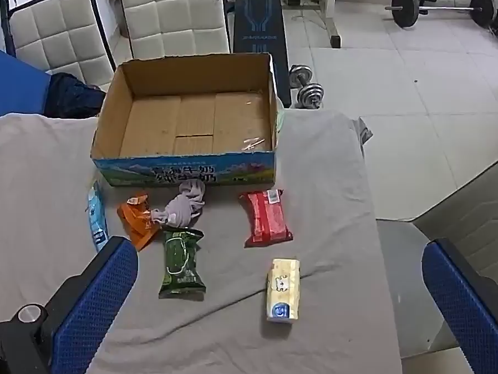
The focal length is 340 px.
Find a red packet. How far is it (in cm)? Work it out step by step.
Position in the image: (262, 204)
Opposite edges: (261, 191), (269, 244)
Apparent span = √((269 - 261)² + (244 - 191)²) = 54 px
Physical span ≈ 9.4 cm
Distance = focal length · physical span / apparent span = 340 · 9.4 / 54 = 59.2 cm
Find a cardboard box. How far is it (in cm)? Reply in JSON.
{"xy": [194, 116], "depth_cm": 71.3}
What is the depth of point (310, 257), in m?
0.546
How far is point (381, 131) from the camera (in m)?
1.631
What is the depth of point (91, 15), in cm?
101.8
